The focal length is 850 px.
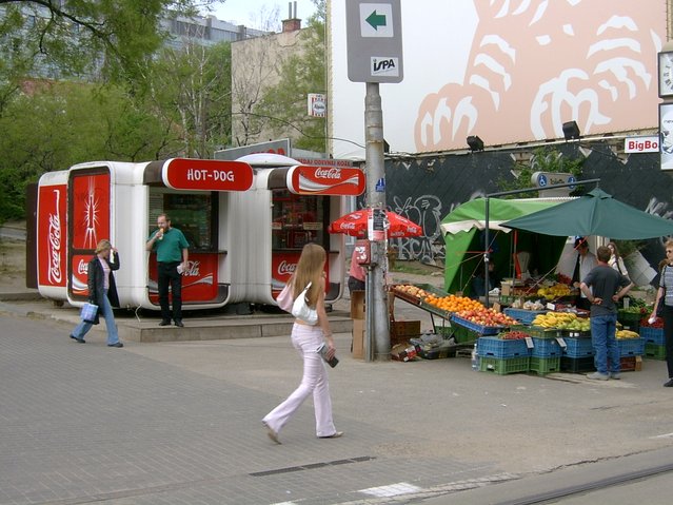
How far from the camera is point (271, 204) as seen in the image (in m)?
16.0

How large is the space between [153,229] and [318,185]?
3149 millimetres

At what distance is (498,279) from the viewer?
54.9ft

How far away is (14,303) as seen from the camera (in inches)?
719

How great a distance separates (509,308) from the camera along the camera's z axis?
13391 mm

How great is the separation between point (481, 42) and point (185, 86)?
15.8m

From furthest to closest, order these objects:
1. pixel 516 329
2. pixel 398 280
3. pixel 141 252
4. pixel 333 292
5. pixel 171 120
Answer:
pixel 171 120, pixel 398 280, pixel 333 292, pixel 141 252, pixel 516 329

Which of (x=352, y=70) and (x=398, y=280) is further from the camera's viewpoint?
(x=398, y=280)

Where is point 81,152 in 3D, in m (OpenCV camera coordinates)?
(-7.90, -3.10, 26.41)

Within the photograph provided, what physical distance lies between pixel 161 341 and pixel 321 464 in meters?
7.15

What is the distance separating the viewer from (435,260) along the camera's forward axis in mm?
28531

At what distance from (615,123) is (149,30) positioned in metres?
12.5

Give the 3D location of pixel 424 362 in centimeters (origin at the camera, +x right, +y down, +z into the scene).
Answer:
(131, 162, 1257)

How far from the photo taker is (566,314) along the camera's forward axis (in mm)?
12195

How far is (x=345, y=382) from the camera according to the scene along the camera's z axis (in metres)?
10.8

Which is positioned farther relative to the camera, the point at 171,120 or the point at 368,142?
the point at 171,120

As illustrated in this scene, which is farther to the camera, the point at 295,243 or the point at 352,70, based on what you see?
the point at 295,243

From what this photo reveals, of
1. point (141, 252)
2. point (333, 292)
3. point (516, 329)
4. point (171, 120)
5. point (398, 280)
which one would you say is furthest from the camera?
point (171, 120)

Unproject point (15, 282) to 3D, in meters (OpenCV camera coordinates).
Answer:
(-8.21, 0.75, 21.77)

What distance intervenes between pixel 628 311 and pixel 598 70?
1189 cm

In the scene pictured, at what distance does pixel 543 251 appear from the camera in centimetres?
1659

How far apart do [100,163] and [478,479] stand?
34.1 ft

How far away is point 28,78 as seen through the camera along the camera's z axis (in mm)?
22828
